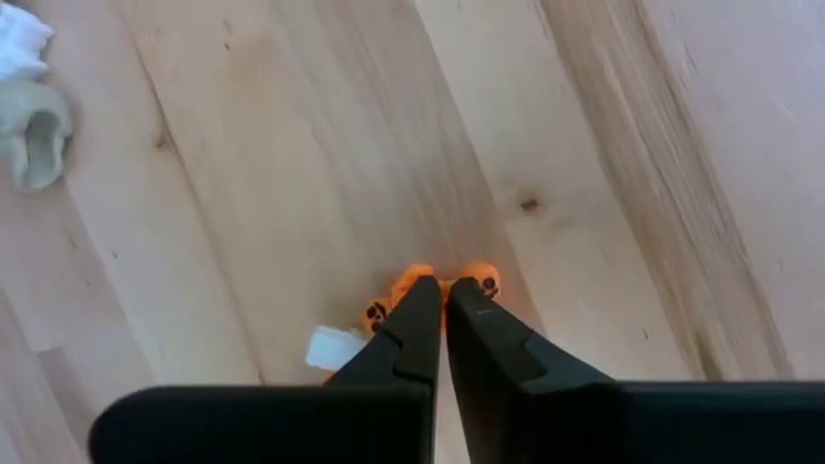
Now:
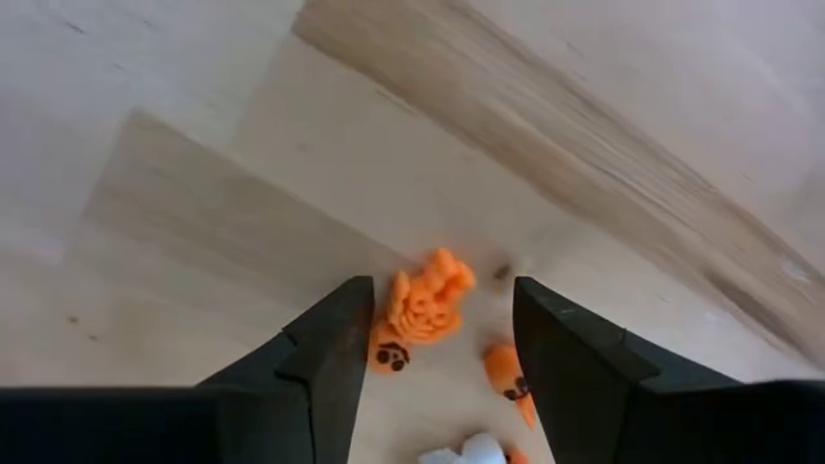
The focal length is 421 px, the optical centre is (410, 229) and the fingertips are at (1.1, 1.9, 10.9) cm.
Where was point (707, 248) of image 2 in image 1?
[711, 311]
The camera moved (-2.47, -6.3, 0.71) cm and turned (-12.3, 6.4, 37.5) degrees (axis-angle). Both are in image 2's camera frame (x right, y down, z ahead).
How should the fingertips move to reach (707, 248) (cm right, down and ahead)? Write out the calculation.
In image 1: (711, 311)
Lens distortion: small
Corrected for the turn = (711, 311) rotated by (12.3, -6.4, -37.5) degrees = (615, 47)
Shift in y = 47 − 248 = -201 px
Pixels from centre = 47 − 229 = -182 px
Depth = (focal length × move down − pixels from centre × move ahead) ÷ shift = (421 × (-6.3) − (-182) × 0.71) ÷ (-201) = (-2652.3 − (-129.22)) ÷ (-201) = -2523.08 ÷ (-201) = 12.6 cm
Right of the camera = (x − centre x) × depth ÷ focal length = (707 − 410) × 12.6 ÷ 421 = 8.9 cm
Down from the camera = (y − centre y) × depth ÷ focal length = (248 − 229) × 12.6 ÷ 421 = 0.6 cm
Offset = (right, down, depth) − fingertips = (8.9, 0.6, 12.6) − (1.1, 1.9, 10.9) = (7.8, -1.3, 1.7) cm
Between the fingers? no
